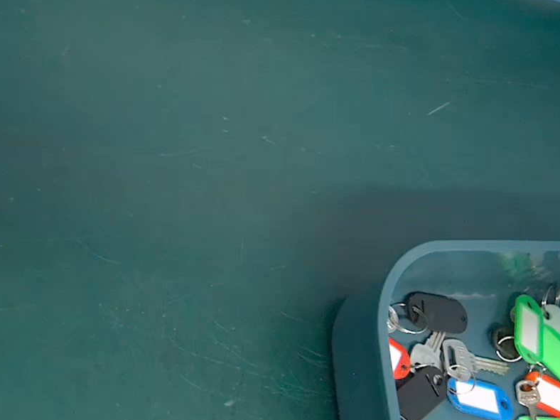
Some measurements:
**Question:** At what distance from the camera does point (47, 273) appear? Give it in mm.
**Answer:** I'd say 239 mm.

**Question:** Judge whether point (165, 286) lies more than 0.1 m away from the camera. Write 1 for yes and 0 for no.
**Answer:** 1

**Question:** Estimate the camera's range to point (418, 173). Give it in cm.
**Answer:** 37.6 cm.

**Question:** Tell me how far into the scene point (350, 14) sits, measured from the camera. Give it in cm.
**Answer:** Depth: 39.6 cm.

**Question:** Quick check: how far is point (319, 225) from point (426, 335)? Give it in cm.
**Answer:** approx 9.5 cm

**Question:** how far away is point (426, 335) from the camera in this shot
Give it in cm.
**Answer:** Approximately 33.6 cm.

